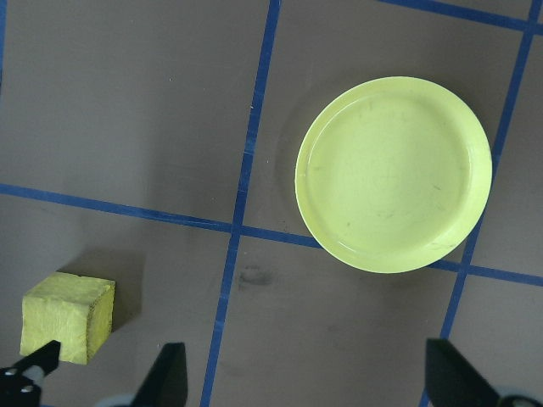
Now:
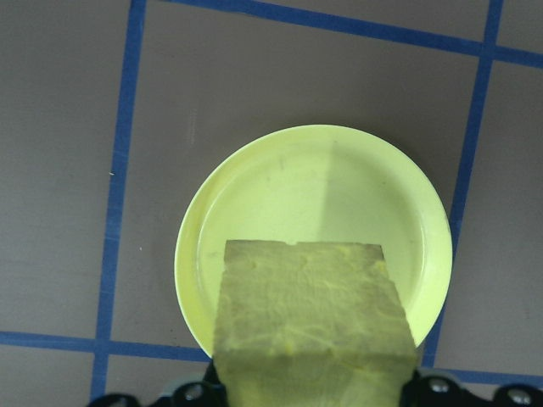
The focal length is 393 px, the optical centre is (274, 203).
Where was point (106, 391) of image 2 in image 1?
[236, 260]
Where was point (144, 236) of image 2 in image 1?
[271, 153]
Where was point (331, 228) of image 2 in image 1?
[402, 154]
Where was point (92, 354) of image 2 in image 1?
[229, 234]
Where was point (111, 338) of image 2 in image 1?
[243, 224]
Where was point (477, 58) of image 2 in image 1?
[521, 32]
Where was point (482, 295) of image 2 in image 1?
[511, 212]
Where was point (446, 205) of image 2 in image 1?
[491, 142]
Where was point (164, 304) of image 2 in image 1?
[280, 202]
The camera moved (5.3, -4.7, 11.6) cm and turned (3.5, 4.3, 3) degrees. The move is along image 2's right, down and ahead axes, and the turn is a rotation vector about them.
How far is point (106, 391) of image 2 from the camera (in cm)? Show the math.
Match in image 1: (236, 260)
Lens distortion: small
Without the rotation = (236, 260) rotated by (-3.5, -4.3, -3) degrees = (209, 288)
Disparity in x = 209 − 106 = 103 px
Pixels from centre = 209 − 274 = -65 px
Depth = (focal length × move right − pixels from centre × move ahead) ÷ disparity = (393 × 5.3 − (-65) × 11.6) ÷ 103 = (2082.9 − (-754)) ÷ 103 = 2836.9 ÷ 103 = 27.5 cm
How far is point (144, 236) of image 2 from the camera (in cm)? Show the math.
Match in image 1: (271, 153)
Lens distortion: small
Without the rotation = (271, 153) rotated by (-3.5, -4.3, -3) degrees = (240, 178)
Disparity in x = 240 − 144 = 96 px
Pixels from centre = 240 − 274 = -34 px
Depth = (focal length × move right − pixels from centre × move ahead) ÷ disparity = (393 × 5.3 − (-34) × 11.6) ÷ 96 = (2082.9 − (-394.4)) ÷ 96 = 2477.3 ÷ 96 = 25.8 cm
